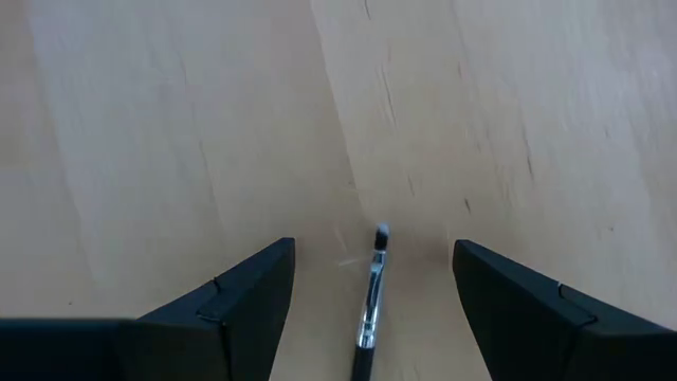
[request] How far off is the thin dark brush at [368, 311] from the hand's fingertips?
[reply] 20mm
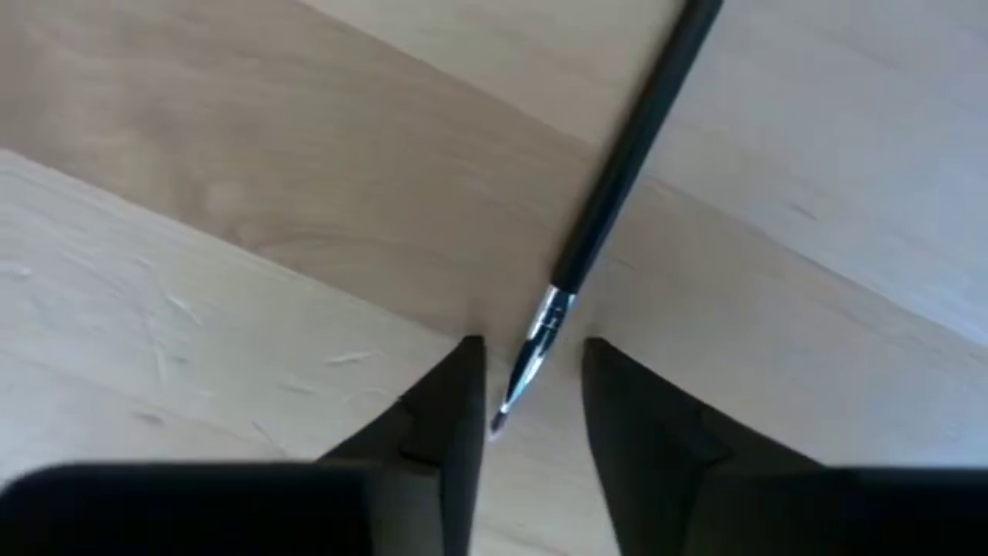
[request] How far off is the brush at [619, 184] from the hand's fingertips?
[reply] 42mm
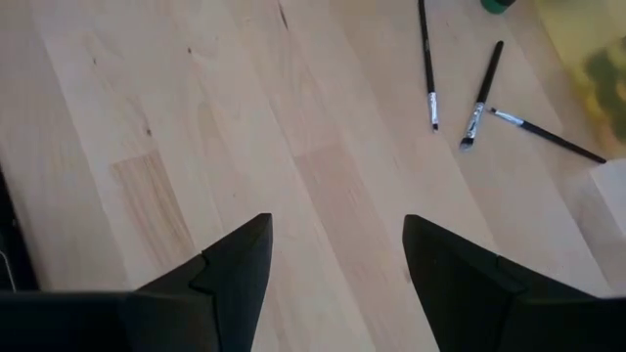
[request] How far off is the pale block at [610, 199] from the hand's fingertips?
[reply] 363mm
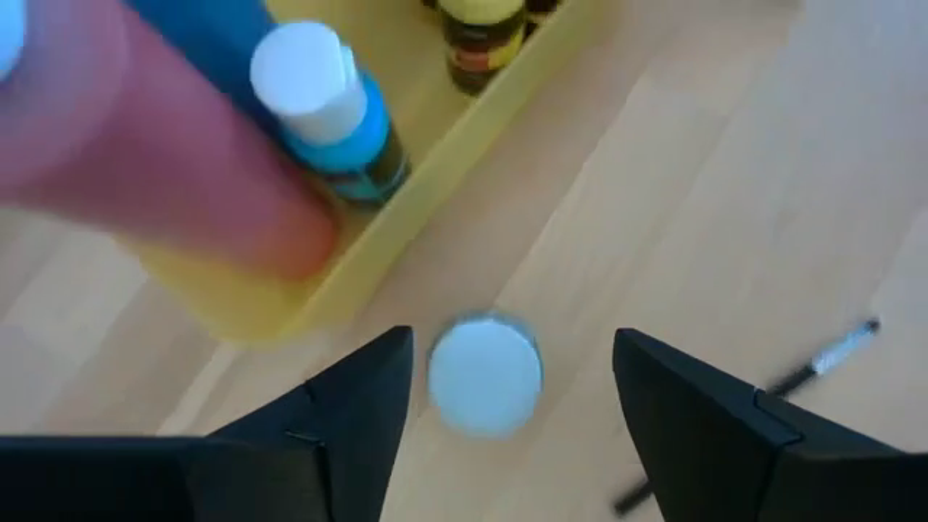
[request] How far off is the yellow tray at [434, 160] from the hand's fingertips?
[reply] 74mm
